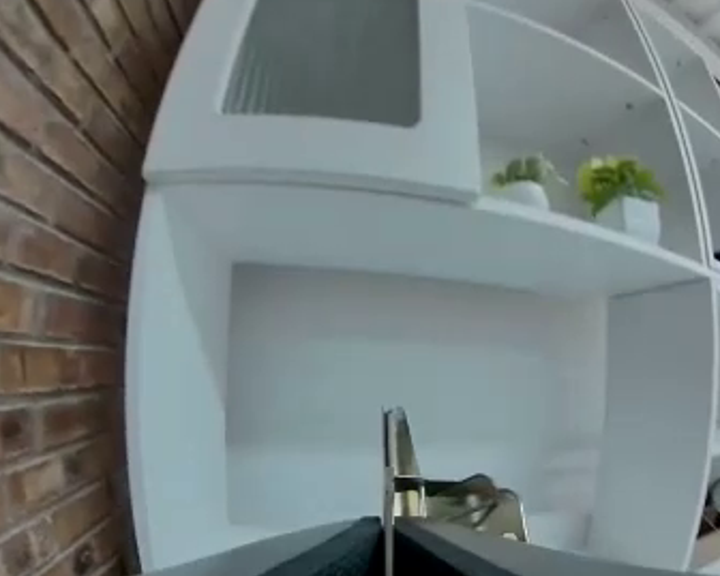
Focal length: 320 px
| distance from camera to the spot at 476,174 | 283 mm |
| farther item, the spot at 373,140 vs the spot at 594,375 | The spot at 594,375 |
| measured depth of the spot at 286,247 | 430 mm |
| real distance the spot at 476,174 to the spot at 667,294 | 419 mm |
| estimated depth of the spot at 667,294 | 406 mm |
| which nearer the spot at 277,204 vs the spot at 367,277 | The spot at 277,204 |
